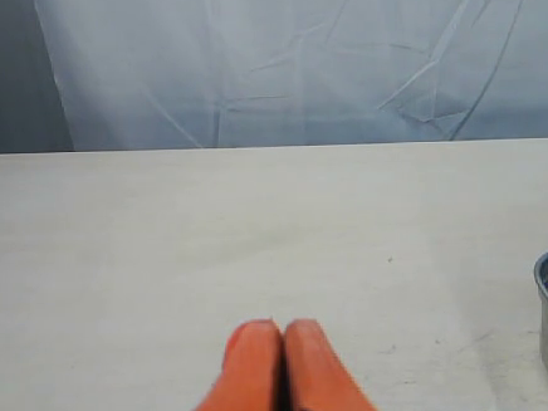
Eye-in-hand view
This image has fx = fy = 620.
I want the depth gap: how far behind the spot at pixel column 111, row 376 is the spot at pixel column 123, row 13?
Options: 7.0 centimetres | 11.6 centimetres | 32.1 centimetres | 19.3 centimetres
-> 32.1 centimetres
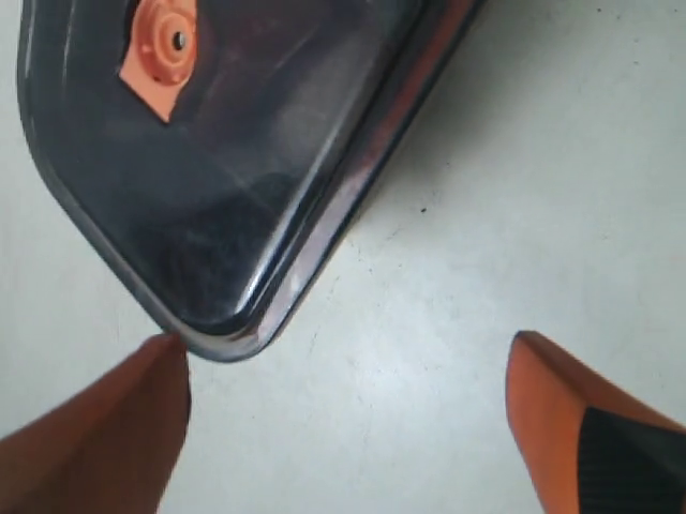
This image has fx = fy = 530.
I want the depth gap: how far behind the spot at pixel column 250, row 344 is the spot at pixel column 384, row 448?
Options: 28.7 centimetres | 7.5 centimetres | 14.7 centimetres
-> 7.5 centimetres
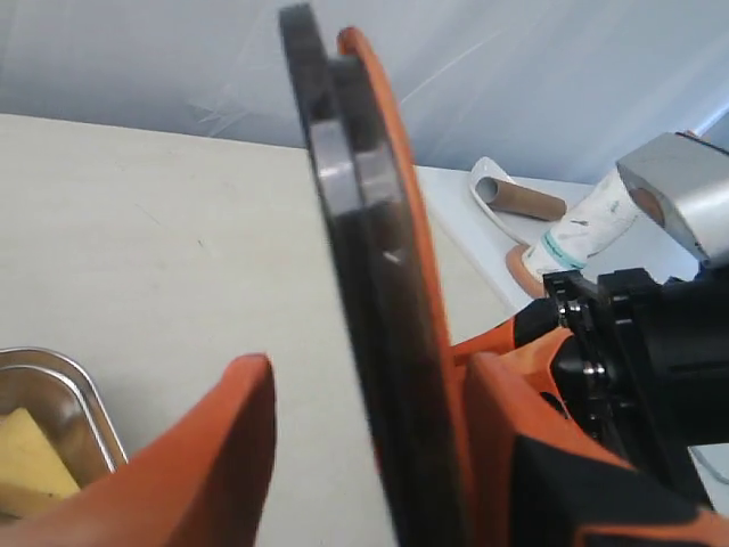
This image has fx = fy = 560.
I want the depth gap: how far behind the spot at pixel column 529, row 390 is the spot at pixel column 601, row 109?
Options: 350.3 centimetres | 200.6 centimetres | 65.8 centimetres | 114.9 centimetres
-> 114.9 centimetres
